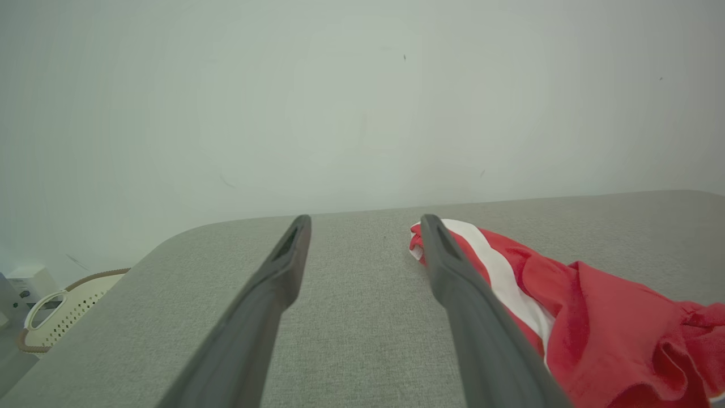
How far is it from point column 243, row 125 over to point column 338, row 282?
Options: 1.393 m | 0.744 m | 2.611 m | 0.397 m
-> 0.397 m
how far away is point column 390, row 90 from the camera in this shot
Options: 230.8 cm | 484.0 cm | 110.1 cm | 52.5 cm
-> 52.5 cm
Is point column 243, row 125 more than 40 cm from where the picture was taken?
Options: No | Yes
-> Yes
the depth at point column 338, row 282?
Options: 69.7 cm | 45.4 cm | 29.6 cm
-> 29.6 cm
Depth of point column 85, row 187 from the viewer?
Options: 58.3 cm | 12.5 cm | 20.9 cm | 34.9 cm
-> 58.3 cm
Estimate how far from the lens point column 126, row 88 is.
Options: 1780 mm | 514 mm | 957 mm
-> 514 mm
